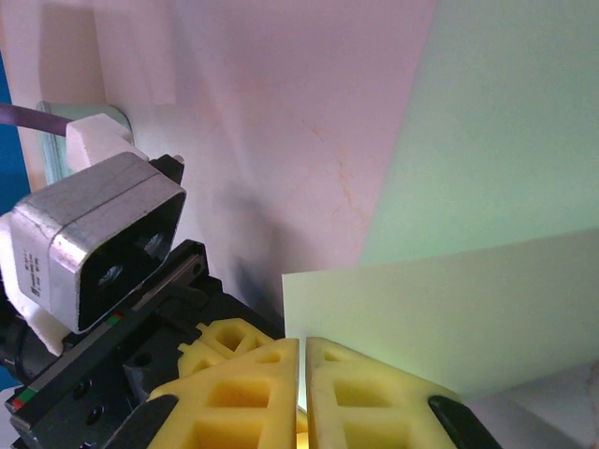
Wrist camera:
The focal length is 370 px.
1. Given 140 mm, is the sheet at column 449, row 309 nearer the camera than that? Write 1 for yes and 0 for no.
1
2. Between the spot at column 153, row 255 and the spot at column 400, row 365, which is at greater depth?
spot at column 153, row 255
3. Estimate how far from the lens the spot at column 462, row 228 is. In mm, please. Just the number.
85
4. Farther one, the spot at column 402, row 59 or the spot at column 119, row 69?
spot at column 119, row 69
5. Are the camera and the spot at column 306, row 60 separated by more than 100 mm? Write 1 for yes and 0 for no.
1
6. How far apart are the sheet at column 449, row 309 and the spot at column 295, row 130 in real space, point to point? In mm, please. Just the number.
90
